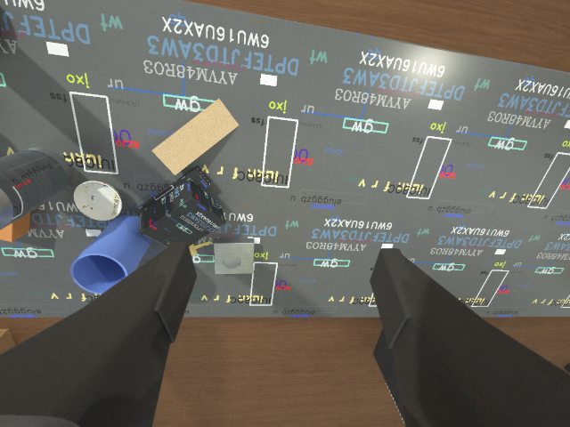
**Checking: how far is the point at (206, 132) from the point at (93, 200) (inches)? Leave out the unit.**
7.9

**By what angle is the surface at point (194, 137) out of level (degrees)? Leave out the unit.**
12

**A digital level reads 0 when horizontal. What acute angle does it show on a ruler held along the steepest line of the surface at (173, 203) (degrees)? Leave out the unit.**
66

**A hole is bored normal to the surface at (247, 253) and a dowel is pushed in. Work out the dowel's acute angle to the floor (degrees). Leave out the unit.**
90

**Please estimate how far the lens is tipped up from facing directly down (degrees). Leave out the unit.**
27

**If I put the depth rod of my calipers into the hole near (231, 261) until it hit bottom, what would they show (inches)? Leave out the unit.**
0.3

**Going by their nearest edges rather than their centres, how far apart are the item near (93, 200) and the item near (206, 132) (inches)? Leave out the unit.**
3.4

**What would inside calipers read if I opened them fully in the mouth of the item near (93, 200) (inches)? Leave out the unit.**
2.3

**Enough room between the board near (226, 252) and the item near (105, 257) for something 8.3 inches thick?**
no

